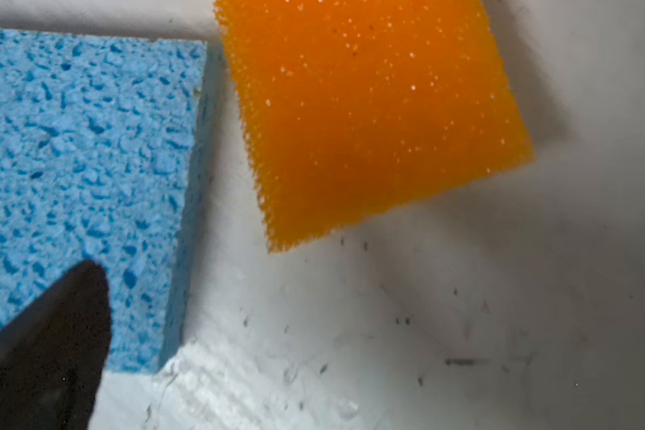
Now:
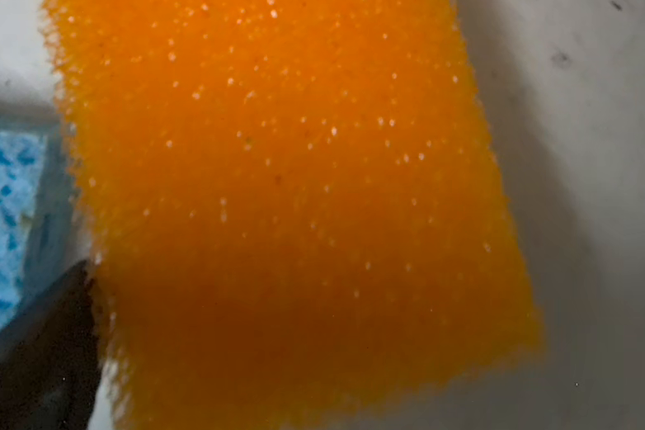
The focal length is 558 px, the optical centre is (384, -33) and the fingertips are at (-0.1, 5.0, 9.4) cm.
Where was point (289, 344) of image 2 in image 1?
[366, 158]
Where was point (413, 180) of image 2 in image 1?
[441, 54]
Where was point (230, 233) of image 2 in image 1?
[325, 89]
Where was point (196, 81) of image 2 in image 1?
out of view
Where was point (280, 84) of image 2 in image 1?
out of view
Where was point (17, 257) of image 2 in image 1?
[192, 116]
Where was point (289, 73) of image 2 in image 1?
out of view
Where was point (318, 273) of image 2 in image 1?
[382, 113]
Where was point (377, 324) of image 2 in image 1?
[421, 148]
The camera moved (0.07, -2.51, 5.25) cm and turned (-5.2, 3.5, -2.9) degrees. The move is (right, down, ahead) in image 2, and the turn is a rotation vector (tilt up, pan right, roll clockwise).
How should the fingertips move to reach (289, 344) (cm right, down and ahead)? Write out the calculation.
Same point in image 1: (366, 158)
Lens distortion: small
With the camera's turn undone = (366, 158) rotated by (5.2, -3.5, 2.9) degrees = (324, 102)
Parallax in y = 102 - 344 = -242 px
Pixels from centre = 102 - (-33) = 135 px
Depth = (focal length * move down - pixels from centre * move ahead) / parallax = (558 * (-2.51) - 135 * 5.25) / (-242) = (-1400.58 - 708.75) / (-242) = -2109.33 / (-242) = 8.7 cm
Right of the camera ~ -1.5 cm
Down from the camera ~ 5.5 cm
Offset = (right, down, depth) - fingertips = (-1.5, 5.5, 8.7) - (-0.1, 5.0, 9.4) = (-1.4, 0.5, -0.7) cm
Is that point where the fingertips would close? yes
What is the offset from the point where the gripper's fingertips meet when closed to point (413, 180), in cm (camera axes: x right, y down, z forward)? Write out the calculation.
Same point in image 1: (441, 54)
Lens distortion: small
With the camera's turn undone = (441, 54) rotated by (5.2, -3.5, 2.9) degrees = (403, 4)
Parallax in y = 4 - 180 = -176 px
Pixels from centre = 4 - (-33) = 37 px
Depth = (focal length * move down - pixels from centre * move ahead) / parallax = (558 * (-2.51) - 37 * 5.25) / (-176) = (-1400.58 - 194.25) / (-176) = -1594.83 / (-176) = 9.1 cm
Right of the camera ~ 0.5 cm
Down from the camera ~ 3.2 cm
Offset = (right, down, depth) - fingertips = (0.5, 3.2, 9.1) - (-0.1, 5.0, 9.4) = (0.6, -1.8, -0.3) cm
Is that point where the fingertips would close? maybe
